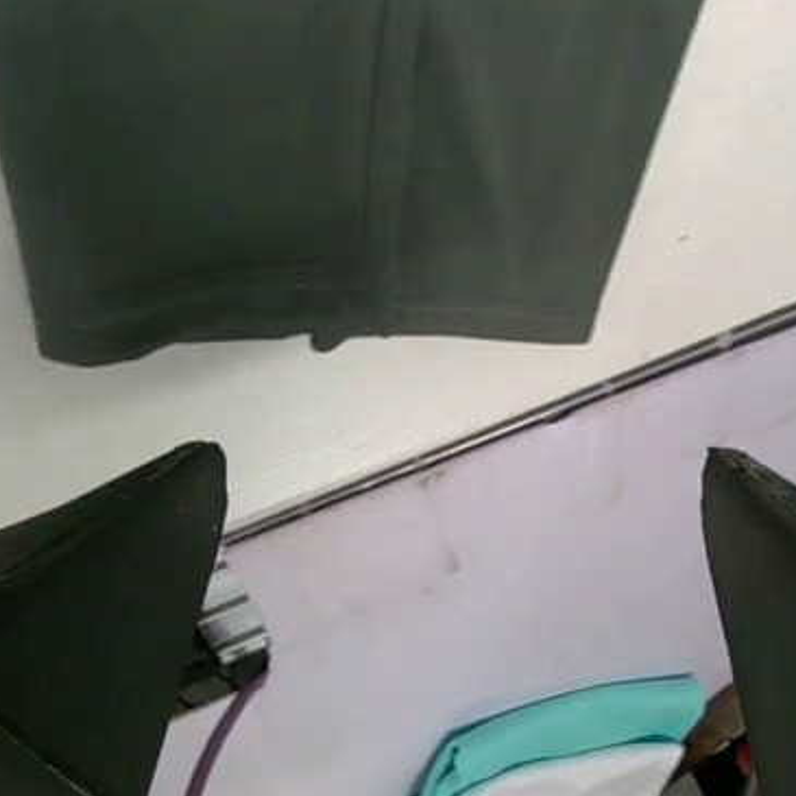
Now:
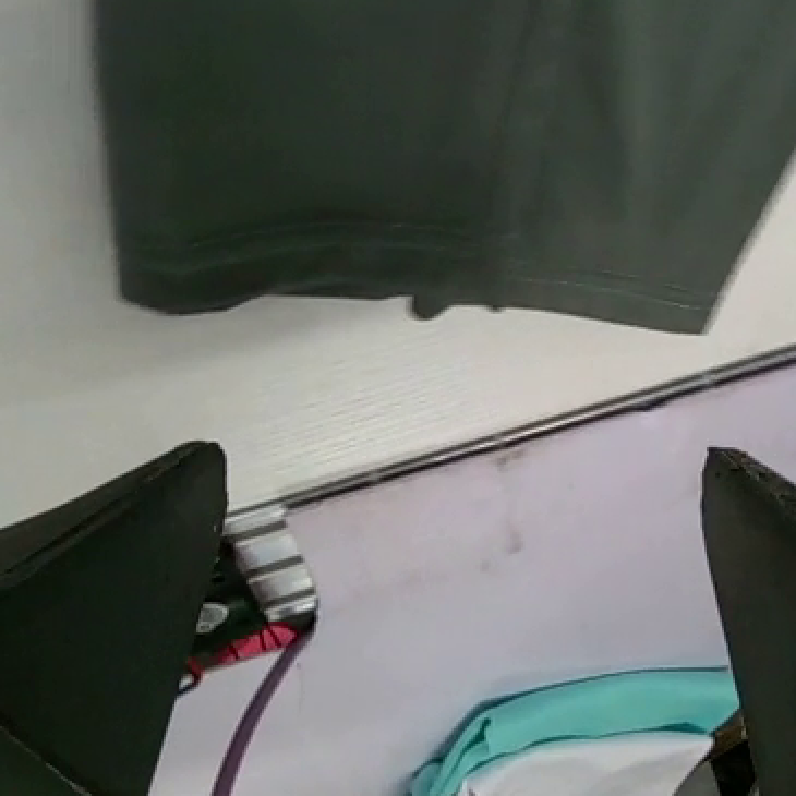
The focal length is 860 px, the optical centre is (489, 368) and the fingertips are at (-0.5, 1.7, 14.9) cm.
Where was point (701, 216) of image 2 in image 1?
[566, 235]
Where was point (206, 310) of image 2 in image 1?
[121, 360]
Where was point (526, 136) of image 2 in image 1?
[390, 179]
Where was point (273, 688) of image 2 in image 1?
[225, 735]
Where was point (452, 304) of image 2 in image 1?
[348, 336]
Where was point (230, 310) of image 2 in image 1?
[143, 359]
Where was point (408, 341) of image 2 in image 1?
[316, 375]
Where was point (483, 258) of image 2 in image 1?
[369, 291]
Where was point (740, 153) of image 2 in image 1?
[591, 176]
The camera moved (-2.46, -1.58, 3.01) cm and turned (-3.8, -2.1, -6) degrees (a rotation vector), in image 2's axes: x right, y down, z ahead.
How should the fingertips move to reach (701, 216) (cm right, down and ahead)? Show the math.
Same point in image 1: (566, 235)
Lens distortion: small
With the camera's turn undone = (566, 235) rotated by (3.8, 2.1, 6) degrees = (616, 186)
Disparity in x = 616 − 701 = -85 px
Pixels from centre = 616 − 489 = 127 px
Depth = (focal length × move right − pixels from centre × move ahead) ÷ disparity = (860 × (-2.46) − 127 × 3.01) ÷ (-85) = (-2115.6 − 382.27) ÷ (-85) = -2497.87 ÷ (-85) = 29.4 cm
Right of the camera = (x − centre x) × depth ÷ focal length = (701 − 489) × 29.4 ÷ 860 = 7.2 cm
Down from the camera = (y − centre y) × depth ÷ focal length = (216 − 368) × 29.4 ÷ 860 = -5.2 cm
From the fingertips = (right, down, depth) − fingertips = (7.2, -5.2, 29.4) − (-0.5, 1.7, 14.9) = (7.7, -6.9, 14.5) cm
Between the fingers? no
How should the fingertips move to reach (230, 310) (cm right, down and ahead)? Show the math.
Same point in image 1: (143, 359)
Lens distortion: small
With the camera's turn undone = (143, 359) rotated by (3.8, 2.1, 6) degrees = (183, 268)
Disparity in x = 183 − 230 = -47 px
Pixels from centre = 183 − 489 = -306 px
Depth = (focal length × move right − pixels from centre × move ahead) ÷ disparity = (860 × (-2.46) − (-306) × 3.01) ÷ (-47) = (-2115.6 − (-921.06)) ÷ (-47) = -1194.54 ÷ (-47) = 25.4 cm
Right of the camera = (x − centre x) × depth ÷ focal length = (230 − 489) × 25.4 ÷ 860 = -7.6 cm
Down from the camera = (y − centre y) × depth ÷ focal length = (310 − 368) × 25.4 ÷ 860 = -1.7 cm
From the fingertips = (right, down, depth) − fingertips = (-7.6, -1.7, 25.4) − (-0.5, 1.7, 14.9) = (-7.1, -3.4, 10.5) cm
Between the fingers? no
